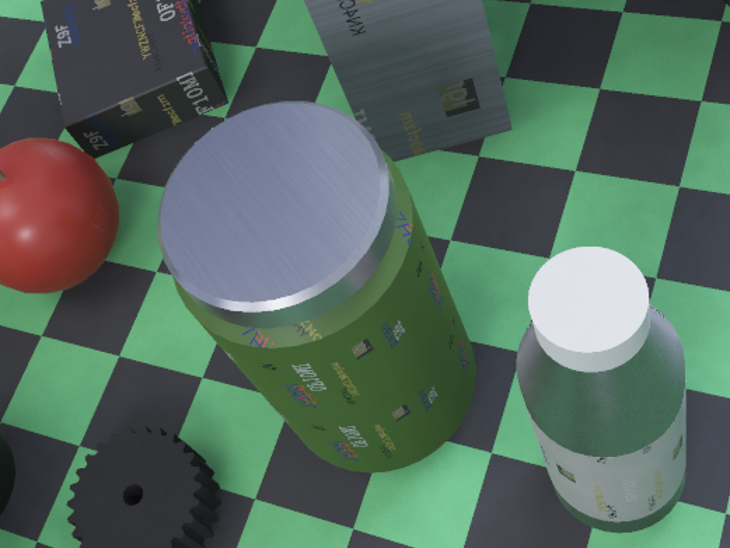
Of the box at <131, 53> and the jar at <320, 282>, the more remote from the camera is the box.
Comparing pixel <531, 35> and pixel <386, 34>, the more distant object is pixel <531, 35>.
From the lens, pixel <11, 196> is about 460 millimetres away.
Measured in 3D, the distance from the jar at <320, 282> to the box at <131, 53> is 259 millimetres.
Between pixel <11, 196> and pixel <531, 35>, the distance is 238 millimetres.
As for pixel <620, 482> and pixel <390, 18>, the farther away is pixel <390, 18>.
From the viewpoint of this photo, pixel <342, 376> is 349 millimetres away.
